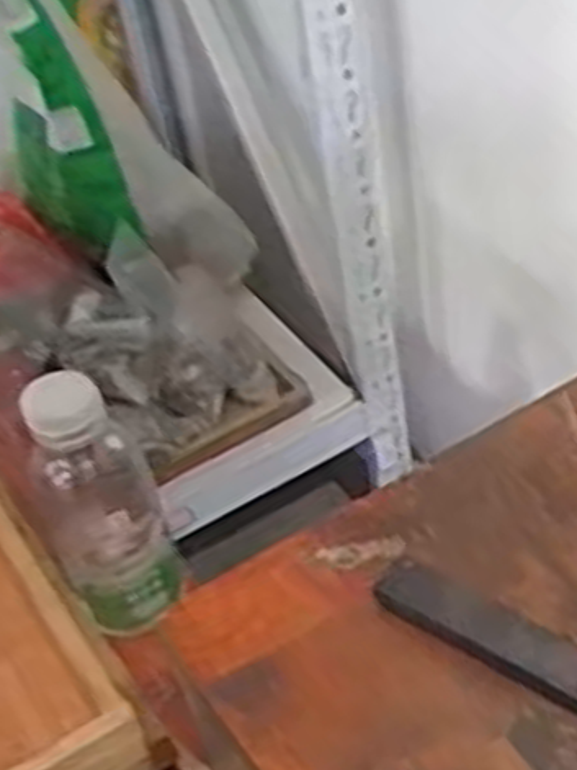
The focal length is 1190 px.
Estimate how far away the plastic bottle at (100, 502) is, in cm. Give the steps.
Edges: (49, 372), (147, 630)
Real size ≈ 15.5 cm
Size in pixels = sqrt((147 - 49)^2 + (630 - 372)^2) = 276 px
Depth = focal length * real size / size in pixels = 1190 * 15.5 / 276 = 66.8 cm
